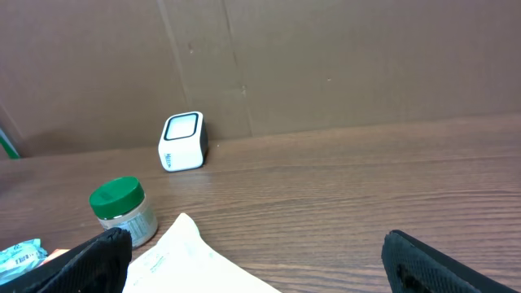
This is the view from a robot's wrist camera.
Q1. In this wrist-cam shot, is the teal packet on the left or the right side of the fingers?
A1. Left.

Q2. In the wrist-mounted camera's frame, is an up or a down shift needed to point at the teal packet?
A2. Down.

